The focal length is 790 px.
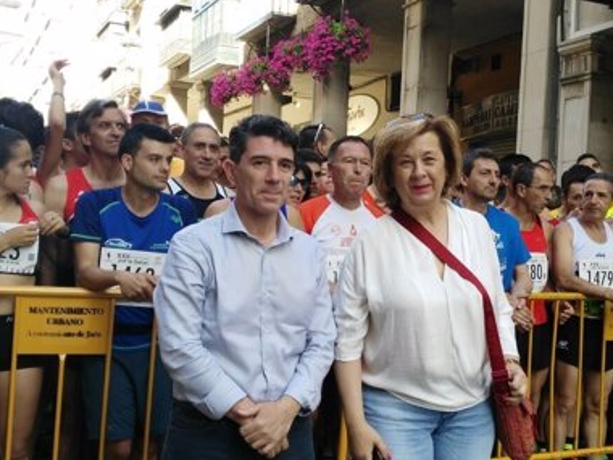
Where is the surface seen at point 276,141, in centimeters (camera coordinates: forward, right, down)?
(279, -10, -31)

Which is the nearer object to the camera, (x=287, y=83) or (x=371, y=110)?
(x=287, y=83)

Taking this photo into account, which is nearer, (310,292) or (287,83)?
(310,292)

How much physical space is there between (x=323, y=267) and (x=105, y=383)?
55.6 inches

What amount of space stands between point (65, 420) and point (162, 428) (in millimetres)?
650

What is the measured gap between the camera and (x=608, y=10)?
9773 mm

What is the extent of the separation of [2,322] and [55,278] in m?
0.52

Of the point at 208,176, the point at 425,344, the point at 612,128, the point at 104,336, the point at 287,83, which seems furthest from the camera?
the point at 287,83

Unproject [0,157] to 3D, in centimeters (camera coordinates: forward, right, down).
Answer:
(373, -138, -33)

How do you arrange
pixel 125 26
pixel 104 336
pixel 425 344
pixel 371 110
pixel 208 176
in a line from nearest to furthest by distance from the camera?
pixel 425 344
pixel 104 336
pixel 208 176
pixel 371 110
pixel 125 26

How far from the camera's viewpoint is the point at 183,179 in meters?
4.72

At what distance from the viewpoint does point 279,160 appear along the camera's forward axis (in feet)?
9.05

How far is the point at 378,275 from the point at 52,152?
10.7ft

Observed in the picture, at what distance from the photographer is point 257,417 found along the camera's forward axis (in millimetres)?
2536

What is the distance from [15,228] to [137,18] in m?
30.5

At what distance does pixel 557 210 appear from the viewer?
23.6 ft

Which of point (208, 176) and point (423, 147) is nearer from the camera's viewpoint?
point (423, 147)

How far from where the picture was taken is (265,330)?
2.66 m

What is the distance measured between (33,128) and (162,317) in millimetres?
3101

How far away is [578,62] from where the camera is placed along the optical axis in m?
10.1

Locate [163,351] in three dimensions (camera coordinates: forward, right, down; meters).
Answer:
(2.59, -0.45, 0.39)

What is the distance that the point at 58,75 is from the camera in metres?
5.68

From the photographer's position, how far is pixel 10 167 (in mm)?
3746
